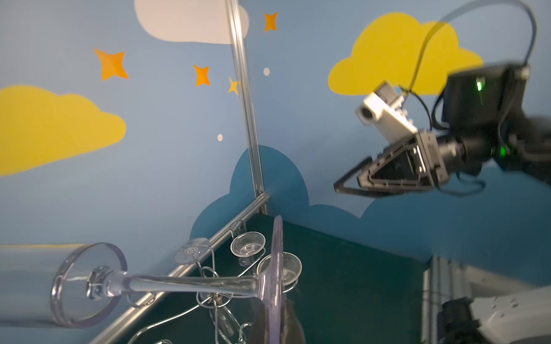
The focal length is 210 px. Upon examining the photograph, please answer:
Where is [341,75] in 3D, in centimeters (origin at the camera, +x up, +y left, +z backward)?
(26.8, -20.0, -65.9)

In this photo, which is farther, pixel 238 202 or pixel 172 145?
pixel 238 202

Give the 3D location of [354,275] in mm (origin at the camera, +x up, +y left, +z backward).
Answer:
(-326, -262, -662)

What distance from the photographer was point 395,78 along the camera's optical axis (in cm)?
59.5

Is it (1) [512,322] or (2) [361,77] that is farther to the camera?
(2) [361,77]

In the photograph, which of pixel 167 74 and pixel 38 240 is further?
pixel 167 74

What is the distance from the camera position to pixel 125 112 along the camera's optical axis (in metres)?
0.504

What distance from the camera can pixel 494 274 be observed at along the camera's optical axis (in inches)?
24.46

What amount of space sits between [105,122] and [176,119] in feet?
0.589

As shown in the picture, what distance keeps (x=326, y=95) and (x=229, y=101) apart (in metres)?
0.349

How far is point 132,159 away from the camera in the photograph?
52.6 centimetres

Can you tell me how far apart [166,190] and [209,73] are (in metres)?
0.376

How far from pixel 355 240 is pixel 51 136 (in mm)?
943

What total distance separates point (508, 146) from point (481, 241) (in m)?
0.513

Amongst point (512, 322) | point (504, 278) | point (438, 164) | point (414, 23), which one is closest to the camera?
point (438, 164)

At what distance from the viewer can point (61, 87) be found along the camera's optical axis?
406 mm

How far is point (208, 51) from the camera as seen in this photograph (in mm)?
683

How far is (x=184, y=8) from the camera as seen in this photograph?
601 millimetres

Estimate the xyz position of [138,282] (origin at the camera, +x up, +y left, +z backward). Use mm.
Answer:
(-58, 76, -107)

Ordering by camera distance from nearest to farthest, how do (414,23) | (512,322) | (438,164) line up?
1. (438,164)
2. (512,322)
3. (414,23)

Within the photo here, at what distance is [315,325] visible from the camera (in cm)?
53.2

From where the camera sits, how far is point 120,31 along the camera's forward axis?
481 mm

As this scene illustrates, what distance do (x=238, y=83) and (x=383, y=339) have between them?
0.886 metres
